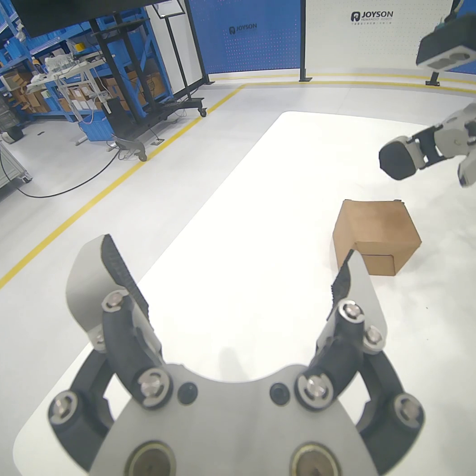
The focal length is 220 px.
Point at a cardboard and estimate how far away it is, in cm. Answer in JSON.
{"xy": [381, 230], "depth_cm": 28.2}
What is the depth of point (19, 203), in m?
1.89
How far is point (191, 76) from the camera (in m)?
3.06
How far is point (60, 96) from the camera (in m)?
2.99
